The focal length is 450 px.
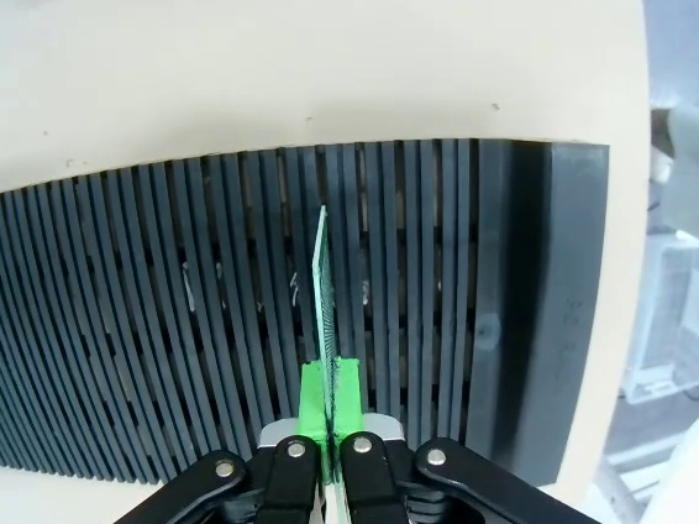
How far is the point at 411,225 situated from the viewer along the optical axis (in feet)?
0.606

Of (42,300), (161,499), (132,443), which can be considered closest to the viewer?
(161,499)

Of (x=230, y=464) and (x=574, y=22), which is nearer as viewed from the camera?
(x=230, y=464)

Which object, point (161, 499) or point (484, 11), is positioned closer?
point (161, 499)

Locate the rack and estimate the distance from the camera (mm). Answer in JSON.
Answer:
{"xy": [146, 341], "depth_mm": 195}

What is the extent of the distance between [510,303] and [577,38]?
13.7 centimetres

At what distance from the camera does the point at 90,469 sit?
22.4 cm

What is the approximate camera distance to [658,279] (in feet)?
3.820

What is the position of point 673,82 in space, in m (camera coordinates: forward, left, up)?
(1.018, -0.964, 0.548)

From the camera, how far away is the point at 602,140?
0.661 feet

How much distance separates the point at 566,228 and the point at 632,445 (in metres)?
1.712

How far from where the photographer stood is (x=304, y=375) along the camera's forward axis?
13.5 centimetres

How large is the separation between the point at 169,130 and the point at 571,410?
0.232 meters

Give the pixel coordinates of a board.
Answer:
[324,291]

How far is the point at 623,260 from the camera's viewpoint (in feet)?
0.731

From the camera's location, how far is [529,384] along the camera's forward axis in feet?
0.620

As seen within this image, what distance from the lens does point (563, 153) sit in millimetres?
155

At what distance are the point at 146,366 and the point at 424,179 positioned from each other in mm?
157

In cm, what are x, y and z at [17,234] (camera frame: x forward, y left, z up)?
(17.8, 16.3, 1.5)
